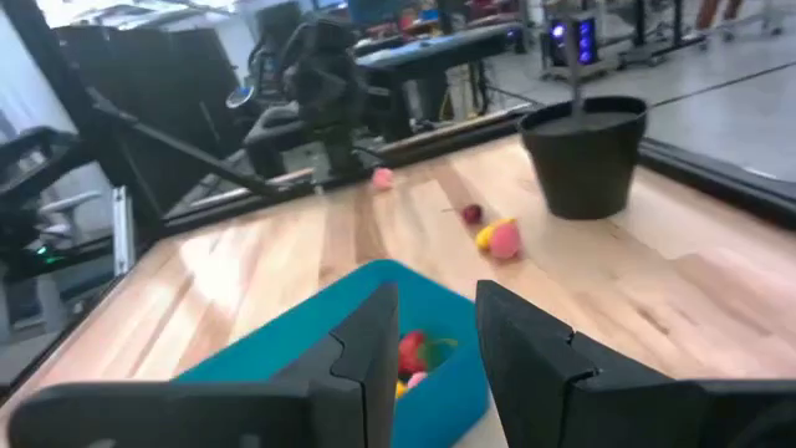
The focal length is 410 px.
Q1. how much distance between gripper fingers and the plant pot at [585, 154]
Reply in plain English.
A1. It measures 12.5 in.

